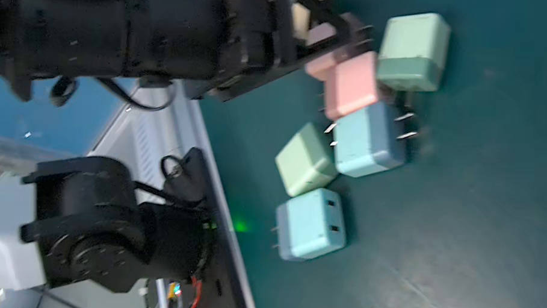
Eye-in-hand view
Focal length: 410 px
How wide should I open the fingers to get around the blue box at (368, 146)? Round it.
Answer: About 2 inches
